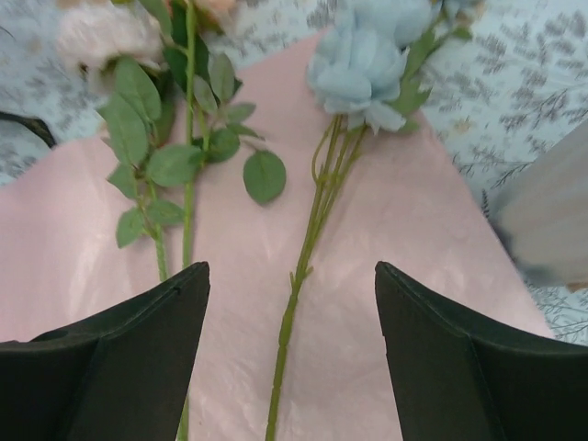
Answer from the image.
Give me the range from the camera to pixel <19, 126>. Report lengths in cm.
36.5
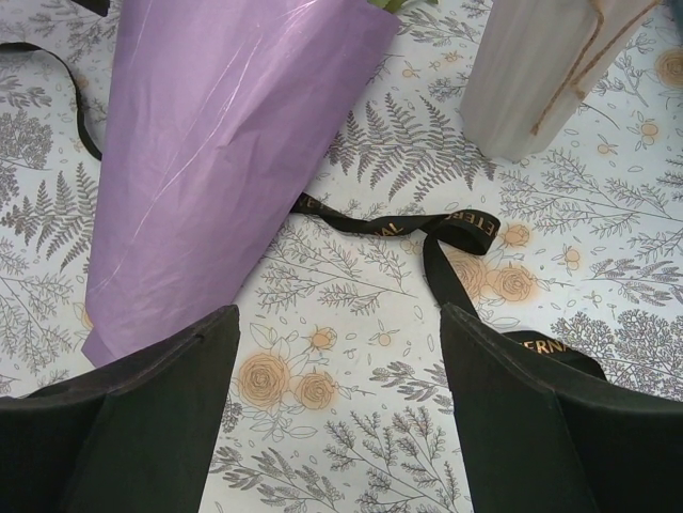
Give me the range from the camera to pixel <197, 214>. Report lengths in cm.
27.3
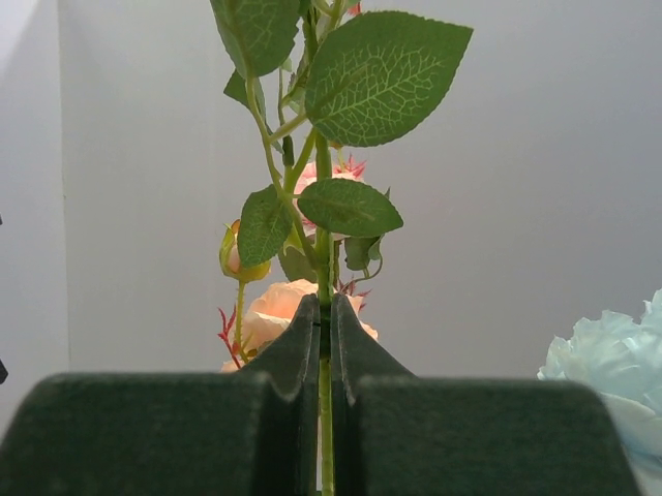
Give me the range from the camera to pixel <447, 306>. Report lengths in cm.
53.8
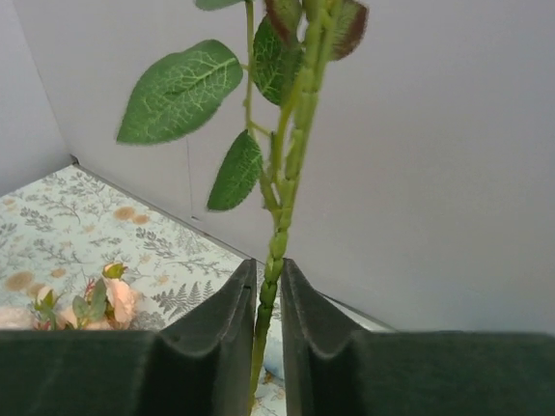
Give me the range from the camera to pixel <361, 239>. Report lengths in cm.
50.2
